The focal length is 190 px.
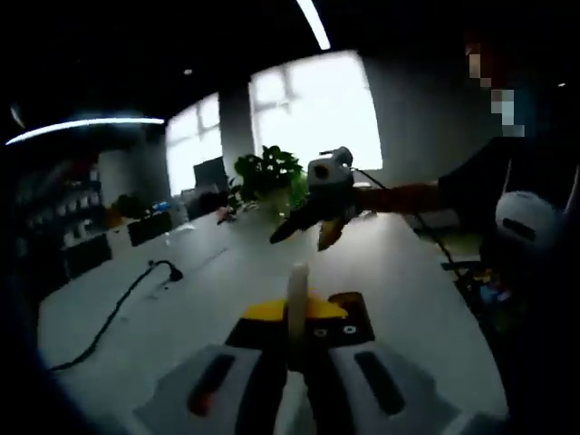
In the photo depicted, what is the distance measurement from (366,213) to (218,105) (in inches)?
122.27

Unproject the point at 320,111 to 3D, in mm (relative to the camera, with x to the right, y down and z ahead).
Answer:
(326, -1410, 2306)

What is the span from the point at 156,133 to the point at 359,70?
14.221 ft

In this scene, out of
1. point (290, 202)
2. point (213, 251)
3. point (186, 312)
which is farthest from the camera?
point (290, 202)

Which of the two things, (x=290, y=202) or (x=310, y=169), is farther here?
(x=290, y=202)

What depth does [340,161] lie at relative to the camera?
1.028 ft

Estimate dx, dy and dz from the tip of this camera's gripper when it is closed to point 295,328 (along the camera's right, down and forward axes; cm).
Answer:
(0.2, 0.4, -4.5)

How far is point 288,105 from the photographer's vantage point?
7.906ft

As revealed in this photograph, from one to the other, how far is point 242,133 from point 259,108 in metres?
0.478

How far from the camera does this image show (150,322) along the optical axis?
22.4 cm

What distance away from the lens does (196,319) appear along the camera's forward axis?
0.249 meters

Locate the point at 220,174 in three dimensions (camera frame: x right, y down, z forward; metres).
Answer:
(-1.135, -0.600, 2.648)

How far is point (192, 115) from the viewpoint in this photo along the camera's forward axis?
2.861 m

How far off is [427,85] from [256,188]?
268.7 cm

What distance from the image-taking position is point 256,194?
3.056ft

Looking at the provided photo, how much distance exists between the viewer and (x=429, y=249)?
36.0 cm

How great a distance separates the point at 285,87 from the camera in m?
2.335

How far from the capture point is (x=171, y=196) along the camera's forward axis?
3534 millimetres

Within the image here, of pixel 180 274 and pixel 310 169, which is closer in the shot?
pixel 310 169

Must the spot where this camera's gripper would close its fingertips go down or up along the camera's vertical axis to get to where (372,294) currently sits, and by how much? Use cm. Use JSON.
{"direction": "down", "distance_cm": 7.8}

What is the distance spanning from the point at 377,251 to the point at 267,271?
0.255 metres

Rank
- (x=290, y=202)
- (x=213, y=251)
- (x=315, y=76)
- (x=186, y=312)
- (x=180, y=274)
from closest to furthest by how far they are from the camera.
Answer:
(x=186, y=312) < (x=180, y=274) < (x=213, y=251) < (x=290, y=202) < (x=315, y=76)

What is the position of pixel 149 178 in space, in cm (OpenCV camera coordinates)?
(-343.5, -82.7, 339.4)

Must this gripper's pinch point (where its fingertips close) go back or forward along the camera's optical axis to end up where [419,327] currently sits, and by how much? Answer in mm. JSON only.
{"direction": "forward", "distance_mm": 49}

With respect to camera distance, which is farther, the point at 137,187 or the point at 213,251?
the point at 137,187

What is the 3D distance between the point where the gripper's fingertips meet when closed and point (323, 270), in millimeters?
264

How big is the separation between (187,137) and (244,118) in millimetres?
1369
